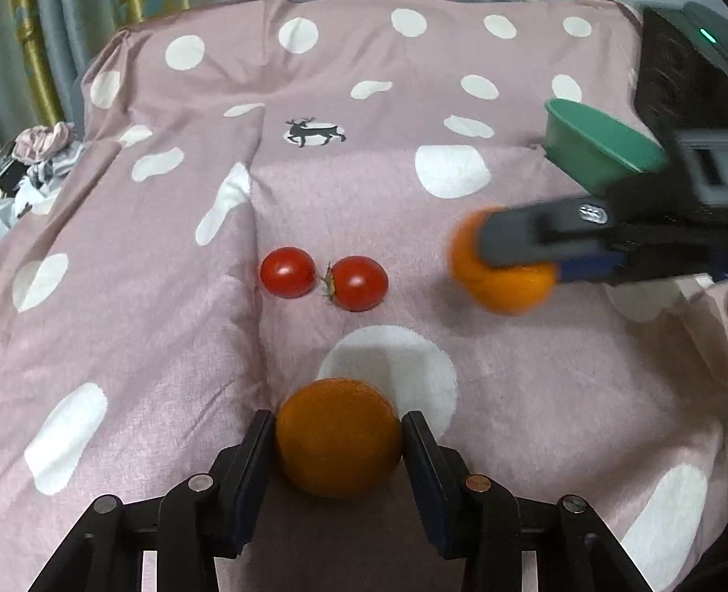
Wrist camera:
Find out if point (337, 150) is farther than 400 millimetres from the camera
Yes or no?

no

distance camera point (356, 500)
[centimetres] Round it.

I'd say 11 centimetres.

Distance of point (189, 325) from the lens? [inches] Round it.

It's 6 inches away.

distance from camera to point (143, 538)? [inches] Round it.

It's roughly 2 inches from the lens.

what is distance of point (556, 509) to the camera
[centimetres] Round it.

Close to 6 centimetres.

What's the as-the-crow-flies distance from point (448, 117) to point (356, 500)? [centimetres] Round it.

Roughly 45 centimetres in a straight line.

